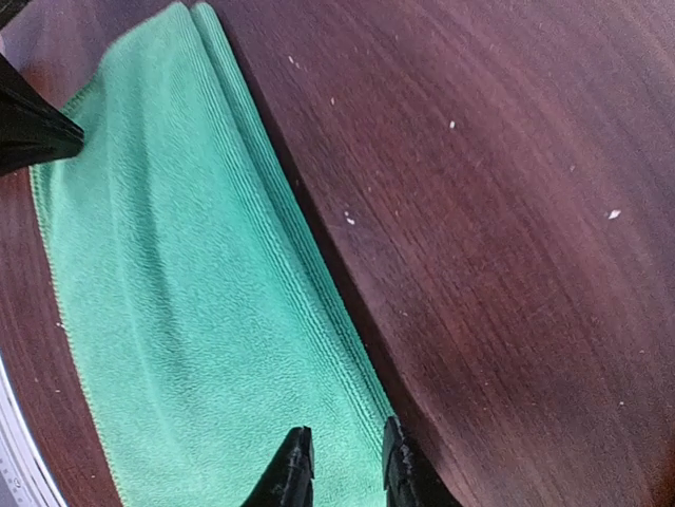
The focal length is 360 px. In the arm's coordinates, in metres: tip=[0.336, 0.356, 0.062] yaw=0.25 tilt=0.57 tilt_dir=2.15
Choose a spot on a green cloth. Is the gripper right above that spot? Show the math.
Green cloth: pixel (212, 335)
Going straight down, the gripper lands at: (370, 402)
Offset right in the picture ≈ -0.068 m
Offset up in the picture ≈ 0.026 m
Picture right, in the arm's axes = (cos(yaw), sin(yaw)) = (cos(0.25), sin(0.25)) = (0.969, 0.247)
Picture up, in the arm's axes = (-sin(yaw), cos(yaw)) = (-0.247, 0.969)
Move = offset right × picture right + offset up × picture up = -0.068 × (0.969, 0.247) + 0.026 × (-0.247, 0.969) = (-0.072, 0.008) m
Goal = tip + move = (0.336, 0.356) + (-0.072, 0.008) = (0.264, 0.364) m
Length of the move = √((-0.072)² + 0.008²) = 0.072 m
Lined up (within 0.02 m)? 0.072 ≥ 0.02, so no
